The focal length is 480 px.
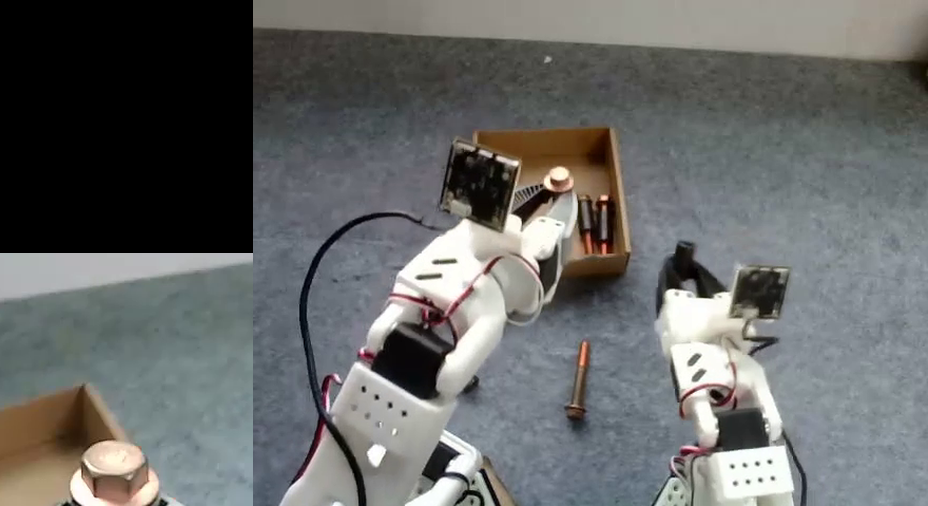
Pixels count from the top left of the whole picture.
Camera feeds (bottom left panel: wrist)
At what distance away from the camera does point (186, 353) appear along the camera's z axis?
1.464ft

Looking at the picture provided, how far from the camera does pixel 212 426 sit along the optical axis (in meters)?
0.388

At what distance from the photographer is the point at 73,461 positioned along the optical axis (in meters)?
0.349

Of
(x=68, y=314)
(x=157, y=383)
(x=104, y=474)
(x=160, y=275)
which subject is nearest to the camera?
(x=104, y=474)

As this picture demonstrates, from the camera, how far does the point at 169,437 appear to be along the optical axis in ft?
1.230

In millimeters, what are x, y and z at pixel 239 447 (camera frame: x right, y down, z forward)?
(88, 53, 374)

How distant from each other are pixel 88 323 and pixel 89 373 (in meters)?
0.067

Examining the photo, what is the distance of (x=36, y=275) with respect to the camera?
1.512 ft

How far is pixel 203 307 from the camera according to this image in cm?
49.7

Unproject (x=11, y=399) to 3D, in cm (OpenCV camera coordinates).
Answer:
(-9.3, 1.6, 38.9)

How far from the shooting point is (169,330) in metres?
0.467

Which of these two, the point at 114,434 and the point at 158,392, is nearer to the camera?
the point at 114,434

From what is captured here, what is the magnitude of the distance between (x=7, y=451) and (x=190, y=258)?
28.8cm

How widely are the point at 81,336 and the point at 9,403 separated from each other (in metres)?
0.102

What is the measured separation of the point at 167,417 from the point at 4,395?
0.133 meters

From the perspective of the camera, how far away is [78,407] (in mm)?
343

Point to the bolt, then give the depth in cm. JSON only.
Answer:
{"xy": [115, 483], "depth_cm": 11.2}

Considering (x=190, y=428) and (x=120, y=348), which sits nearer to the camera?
(x=190, y=428)
